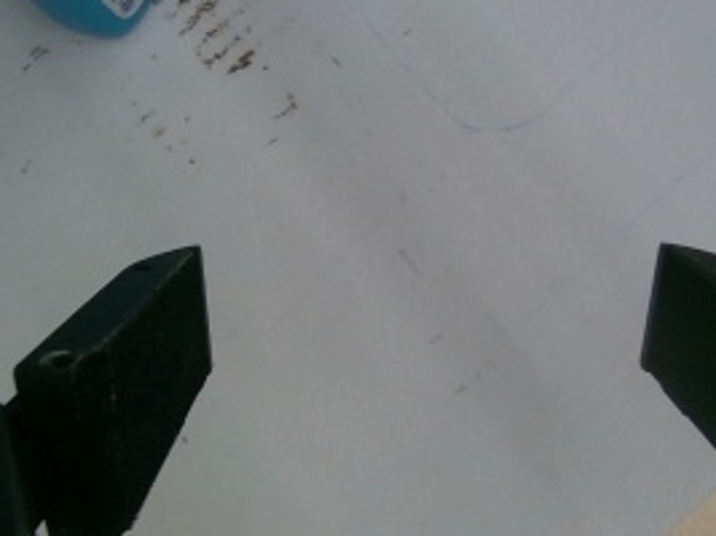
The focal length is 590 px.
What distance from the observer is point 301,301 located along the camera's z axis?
0.938 feet

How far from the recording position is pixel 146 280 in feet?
0.289

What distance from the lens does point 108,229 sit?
0.948 feet

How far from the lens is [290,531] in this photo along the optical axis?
0.923ft

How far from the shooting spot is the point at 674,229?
28.5 centimetres

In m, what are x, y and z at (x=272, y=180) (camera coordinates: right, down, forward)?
(-0.042, -0.043, 0.289)

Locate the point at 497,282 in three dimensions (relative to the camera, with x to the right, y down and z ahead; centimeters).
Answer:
(6.9, 0.7, 28.5)

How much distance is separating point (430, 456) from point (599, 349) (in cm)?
9.7

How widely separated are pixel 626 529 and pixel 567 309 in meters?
0.108

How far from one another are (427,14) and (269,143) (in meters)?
0.104

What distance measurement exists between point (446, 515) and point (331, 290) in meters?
0.121

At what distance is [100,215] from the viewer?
289 millimetres

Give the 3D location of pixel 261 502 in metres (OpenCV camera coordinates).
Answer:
(-0.046, 0.111, 0.282)

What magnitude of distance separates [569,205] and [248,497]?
0.211m

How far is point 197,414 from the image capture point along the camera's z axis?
0.284 m

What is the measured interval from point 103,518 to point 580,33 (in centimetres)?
30.2

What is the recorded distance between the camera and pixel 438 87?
290 mm

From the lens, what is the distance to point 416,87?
0.952 feet
